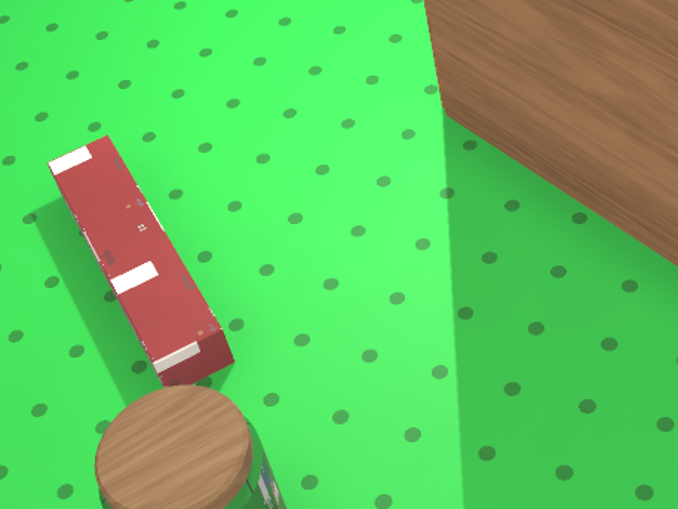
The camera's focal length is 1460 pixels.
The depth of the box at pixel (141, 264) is 91.1 cm.
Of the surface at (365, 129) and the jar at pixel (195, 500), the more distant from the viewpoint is the surface at (365, 129).
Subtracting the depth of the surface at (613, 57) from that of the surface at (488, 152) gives 17.3 cm.
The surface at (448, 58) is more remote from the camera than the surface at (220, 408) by 20.3 cm.
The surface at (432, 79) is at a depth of 102.4 cm.
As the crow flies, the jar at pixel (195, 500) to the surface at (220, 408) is 5.2 cm.
